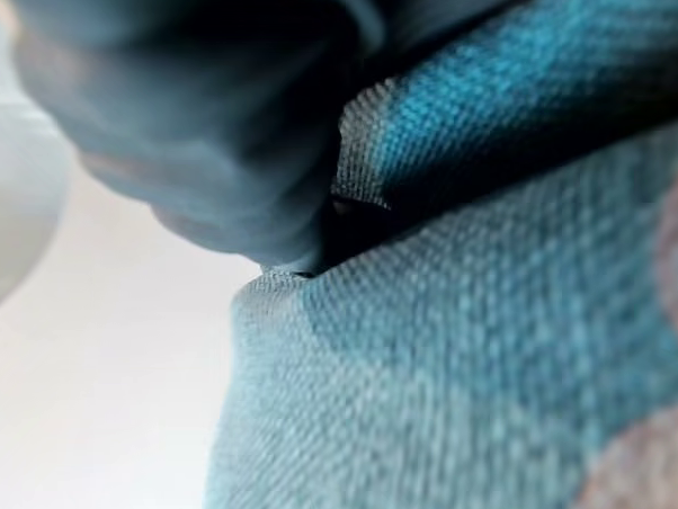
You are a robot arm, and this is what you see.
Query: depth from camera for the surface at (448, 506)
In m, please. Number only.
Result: 0.058
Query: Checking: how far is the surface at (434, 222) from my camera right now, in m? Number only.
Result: 0.077
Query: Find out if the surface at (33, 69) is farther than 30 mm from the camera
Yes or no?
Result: Yes.
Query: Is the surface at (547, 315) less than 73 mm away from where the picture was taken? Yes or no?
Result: Yes.
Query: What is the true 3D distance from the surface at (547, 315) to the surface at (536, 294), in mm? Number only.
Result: 4
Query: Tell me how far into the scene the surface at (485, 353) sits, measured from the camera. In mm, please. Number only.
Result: 62
